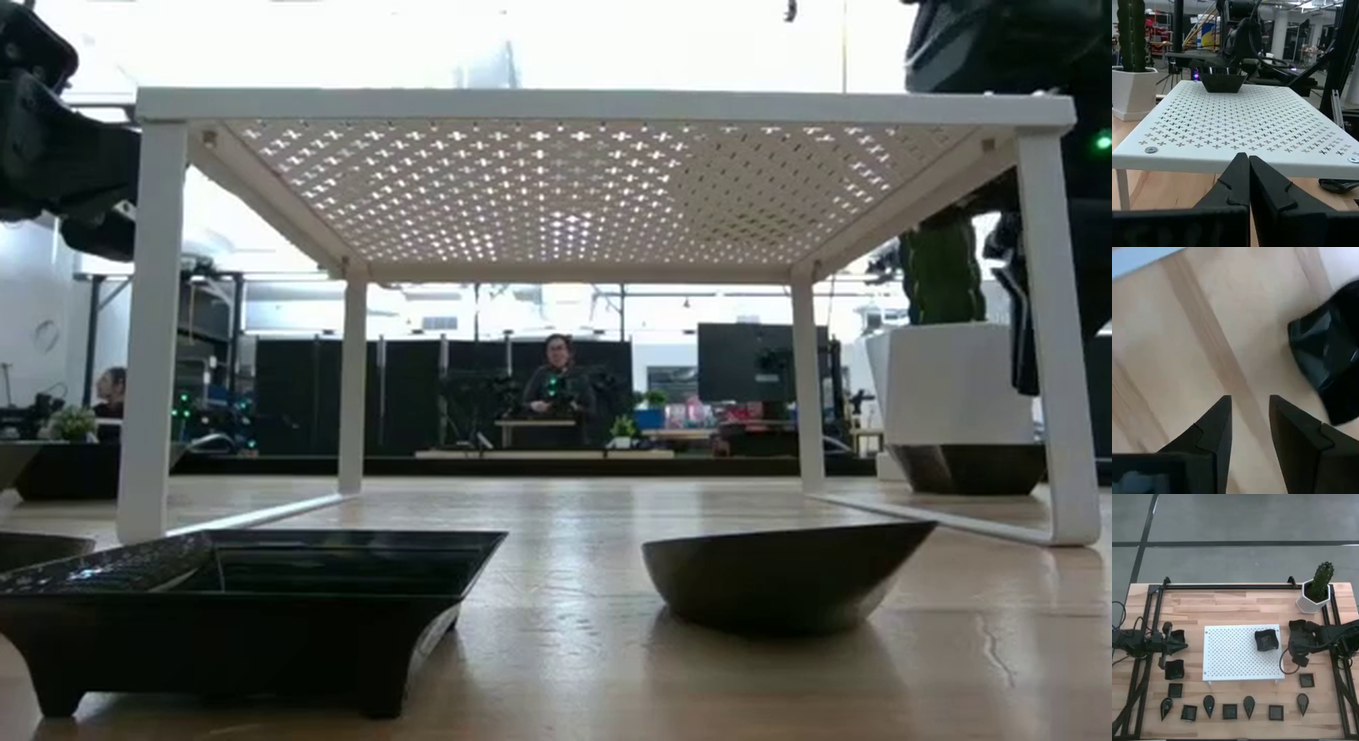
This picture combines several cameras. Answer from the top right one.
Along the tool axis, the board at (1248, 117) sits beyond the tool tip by 6.8in.
